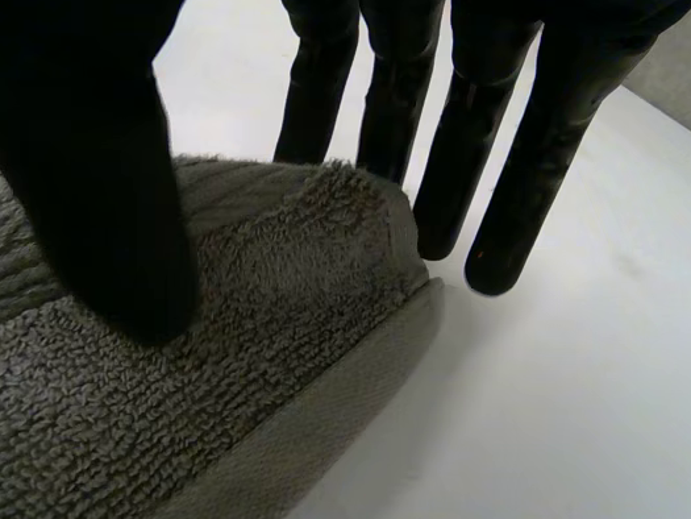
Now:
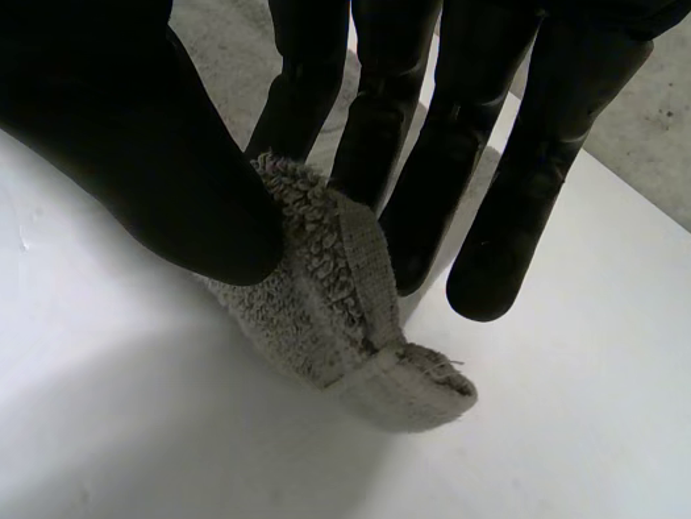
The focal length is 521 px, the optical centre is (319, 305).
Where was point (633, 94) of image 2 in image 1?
out of view
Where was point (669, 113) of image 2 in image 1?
out of view
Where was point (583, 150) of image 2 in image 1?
out of view
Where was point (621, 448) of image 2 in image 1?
out of view
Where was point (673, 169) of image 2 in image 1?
out of view
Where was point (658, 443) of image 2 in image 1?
out of view
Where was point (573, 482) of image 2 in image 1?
out of view
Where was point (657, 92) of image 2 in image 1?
out of view
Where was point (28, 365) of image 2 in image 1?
out of view
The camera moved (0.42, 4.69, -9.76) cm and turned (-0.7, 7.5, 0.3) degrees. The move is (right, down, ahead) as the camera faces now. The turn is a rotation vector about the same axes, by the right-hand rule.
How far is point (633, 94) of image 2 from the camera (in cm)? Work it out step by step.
Same point in image 1: out of view, so can't triangulate
Depth ≈ 56.4 cm
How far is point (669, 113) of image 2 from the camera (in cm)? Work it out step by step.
Same point in image 1: out of view, so can't triangulate
Depth ≈ 54.9 cm
